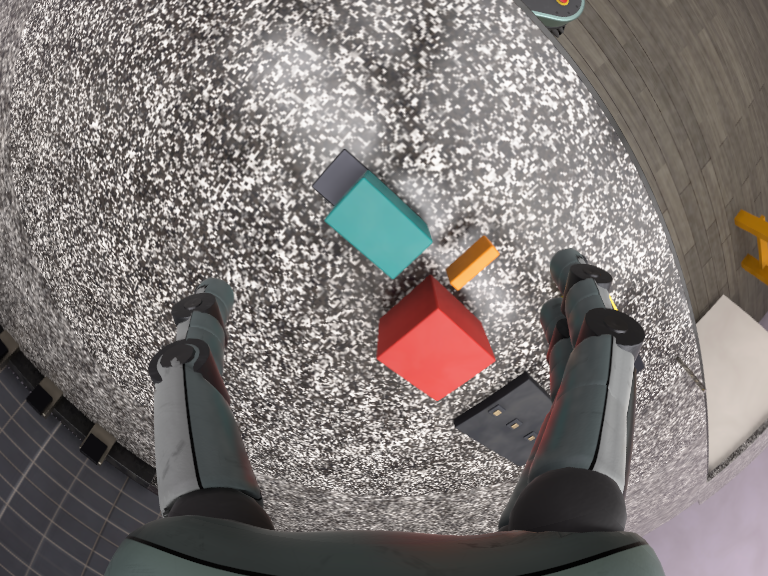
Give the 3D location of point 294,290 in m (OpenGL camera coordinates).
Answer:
(-0.100, -0.003, -0.355)

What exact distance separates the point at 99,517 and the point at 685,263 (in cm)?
259.0

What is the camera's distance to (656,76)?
84.7cm

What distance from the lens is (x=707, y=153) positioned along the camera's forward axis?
961mm

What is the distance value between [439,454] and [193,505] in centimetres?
53.0

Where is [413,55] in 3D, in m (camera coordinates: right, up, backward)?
(0.026, 0.208, -0.240)

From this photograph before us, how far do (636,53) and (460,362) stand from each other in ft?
5.019

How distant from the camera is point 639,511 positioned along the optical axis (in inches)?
30.88

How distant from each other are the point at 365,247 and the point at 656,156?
5.083ft

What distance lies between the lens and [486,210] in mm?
306

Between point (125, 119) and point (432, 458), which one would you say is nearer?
point (125, 119)

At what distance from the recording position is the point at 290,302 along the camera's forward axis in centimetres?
36.2

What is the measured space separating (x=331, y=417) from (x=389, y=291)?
0.230 meters

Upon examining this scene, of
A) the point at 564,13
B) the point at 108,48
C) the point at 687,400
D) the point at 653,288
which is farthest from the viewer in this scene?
the point at 564,13

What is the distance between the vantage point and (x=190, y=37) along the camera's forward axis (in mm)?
221

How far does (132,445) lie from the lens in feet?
1.891

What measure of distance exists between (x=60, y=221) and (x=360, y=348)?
19.58 inches

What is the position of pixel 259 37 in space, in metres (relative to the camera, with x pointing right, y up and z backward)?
(-0.117, 0.236, -0.229)

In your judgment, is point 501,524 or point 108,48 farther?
point 108,48

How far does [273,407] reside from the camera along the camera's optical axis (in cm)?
45.0

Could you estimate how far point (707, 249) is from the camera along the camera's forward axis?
1.197m

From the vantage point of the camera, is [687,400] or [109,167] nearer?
[109,167]

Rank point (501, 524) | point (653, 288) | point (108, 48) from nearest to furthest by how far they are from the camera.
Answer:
point (501, 524) → point (108, 48) → point (653, 288)
